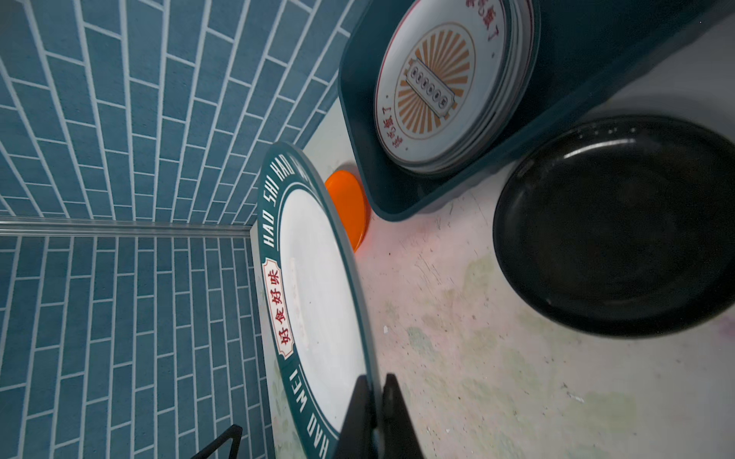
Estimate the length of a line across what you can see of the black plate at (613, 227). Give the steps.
Real size: about 14.6 cm
Opposite edges: (614, 118), (614, 335)
Size in pixels = 335 - 118 = 217 px
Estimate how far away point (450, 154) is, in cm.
26.1
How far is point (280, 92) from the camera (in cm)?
48.4
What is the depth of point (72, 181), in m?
0.547
